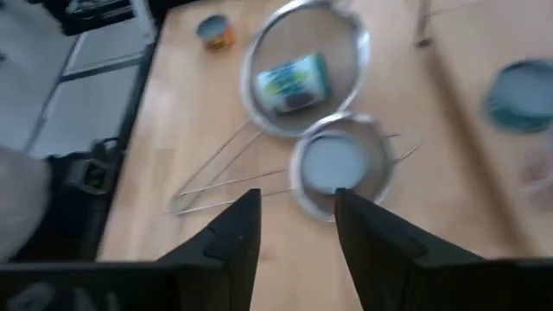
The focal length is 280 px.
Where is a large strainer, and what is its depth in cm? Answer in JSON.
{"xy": [312, 26], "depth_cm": 36.6}
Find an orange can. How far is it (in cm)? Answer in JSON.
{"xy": [213, 31], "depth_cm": 48.1}
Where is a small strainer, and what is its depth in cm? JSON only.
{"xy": [344, 122], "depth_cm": 30.6}
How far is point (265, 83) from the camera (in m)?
0.354
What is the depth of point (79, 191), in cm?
38.7
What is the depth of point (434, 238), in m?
0.068
